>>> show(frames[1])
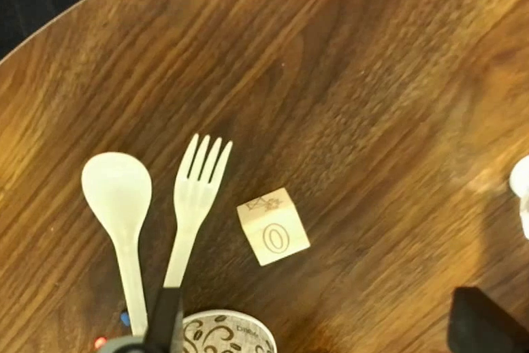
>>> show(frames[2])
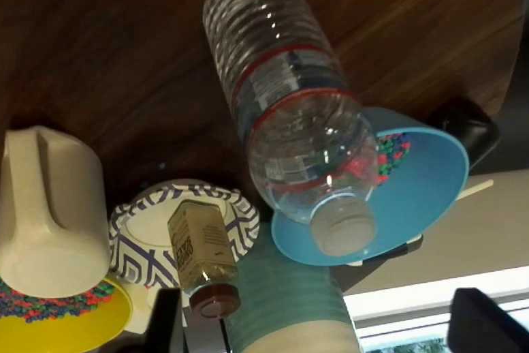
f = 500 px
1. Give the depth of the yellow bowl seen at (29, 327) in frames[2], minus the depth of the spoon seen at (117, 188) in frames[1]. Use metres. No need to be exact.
0.26 m
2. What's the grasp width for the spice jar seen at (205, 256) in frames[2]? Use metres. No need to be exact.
0.05 m
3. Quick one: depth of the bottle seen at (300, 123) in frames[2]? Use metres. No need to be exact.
0.25 m
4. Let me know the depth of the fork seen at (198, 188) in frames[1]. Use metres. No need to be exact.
0.28 m
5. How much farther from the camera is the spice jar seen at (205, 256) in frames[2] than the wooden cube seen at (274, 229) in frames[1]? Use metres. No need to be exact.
0.14 m
